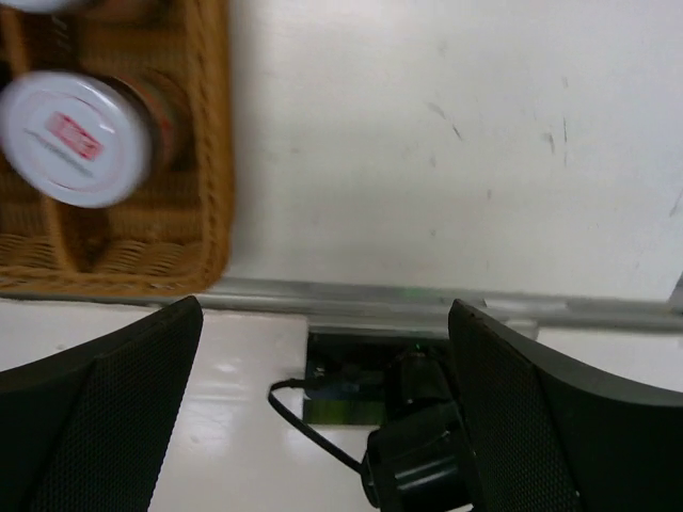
Prompt: the surface at (561, 424) further than 4cm from cam
Response: Yes

Prompt: How far back from the lens is the surface at (283, 82)? No need to be exact.
Response: 28cm

Prompt: Find the distance between the surface at (261, 204) and the camera. No need to be exact.
Response: 32cm

Prompt: Is the surface at (537, 438) less than 4cm away from where the picture was taken?
Response: No

Prompt: In three-dimensional space, how far apart are the surface at (537, 438) and the surface at (261, 204)? No need to be exact.
Response: 27cm

Prompt: Range to the surface at (623, 226)? No need to be exact.
Response: 33cm

Prompt: Is the surface at (108, 178) nearer to the camera than the surface at (216, 182), or the other way round?
Response: The surface at (108, 178)

